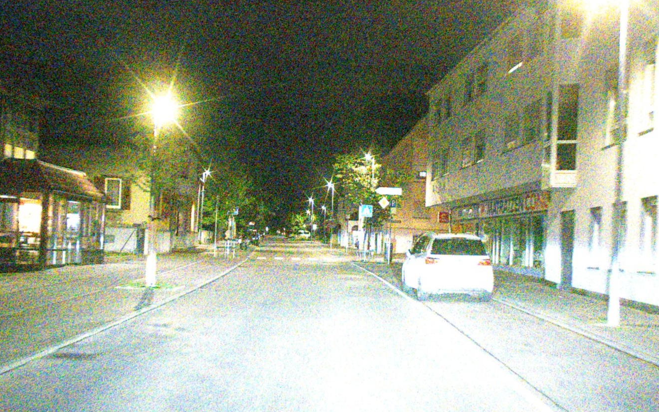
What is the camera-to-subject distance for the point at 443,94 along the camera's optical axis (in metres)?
43.4

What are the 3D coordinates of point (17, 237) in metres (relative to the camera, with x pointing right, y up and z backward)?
(-10.35, -1.00, -27.05)

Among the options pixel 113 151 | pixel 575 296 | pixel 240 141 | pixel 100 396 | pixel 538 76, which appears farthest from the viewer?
pixel 240 141

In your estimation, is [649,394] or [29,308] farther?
[29,308]

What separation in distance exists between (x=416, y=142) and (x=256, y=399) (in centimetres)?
5493

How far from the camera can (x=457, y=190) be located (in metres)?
39.1

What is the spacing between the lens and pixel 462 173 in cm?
3803

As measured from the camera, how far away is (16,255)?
3061 centimetres

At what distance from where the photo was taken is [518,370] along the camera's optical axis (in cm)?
936

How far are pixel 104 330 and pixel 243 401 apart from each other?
220 inches

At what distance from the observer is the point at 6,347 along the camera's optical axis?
10.4 m

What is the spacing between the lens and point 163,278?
82.8ft

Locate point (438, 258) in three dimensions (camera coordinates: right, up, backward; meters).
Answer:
(2.53, -1.17, -18.50)

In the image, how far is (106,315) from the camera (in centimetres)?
1443

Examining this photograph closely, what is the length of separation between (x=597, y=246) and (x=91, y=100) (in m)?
30.2

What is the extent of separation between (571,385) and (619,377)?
0.86 m

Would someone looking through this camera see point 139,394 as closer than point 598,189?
Yes

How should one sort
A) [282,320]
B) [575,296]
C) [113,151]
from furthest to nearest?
[113,151], [575,296], [282,320]

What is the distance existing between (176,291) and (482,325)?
9287 millimetres

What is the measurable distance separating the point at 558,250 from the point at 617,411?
58.1 feet

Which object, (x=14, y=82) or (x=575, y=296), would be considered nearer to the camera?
(x=575, y=296)

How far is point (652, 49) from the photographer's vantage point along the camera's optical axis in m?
17.3

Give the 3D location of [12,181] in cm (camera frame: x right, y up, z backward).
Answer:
(-1058, 77, -2730)
